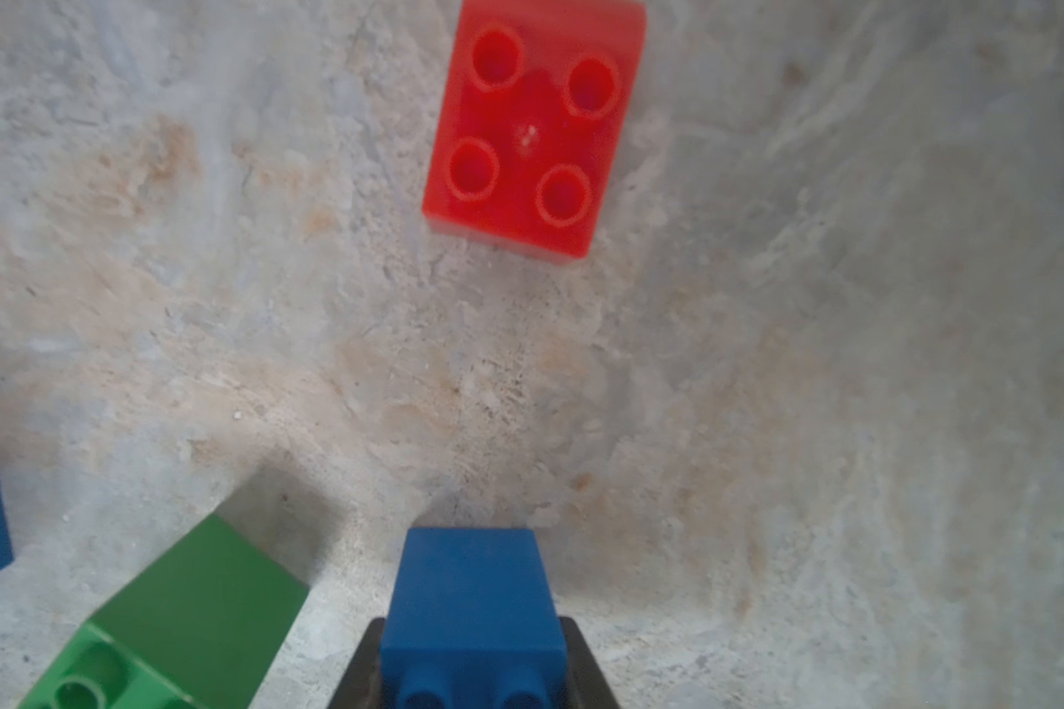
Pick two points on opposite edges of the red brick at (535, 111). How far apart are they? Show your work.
True size: about 3.2 cm
Edge pixels: (445, 88), (620, 133)
Size in pixels = sqrt((620 - 445)^2 + (133 - 88)^2) = 181 px
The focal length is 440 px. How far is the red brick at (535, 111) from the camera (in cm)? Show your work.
Depth = focal length * true size / size in pixels = 440 * 3.2 / 181 = 7.8 cm
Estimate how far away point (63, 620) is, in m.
0.12
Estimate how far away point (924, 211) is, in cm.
9.9
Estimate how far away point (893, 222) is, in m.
0.10
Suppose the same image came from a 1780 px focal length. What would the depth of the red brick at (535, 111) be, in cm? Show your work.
Depth = focal length * true size / size in pixels = 1780 * 3.2 / 181 = 31.5 cm
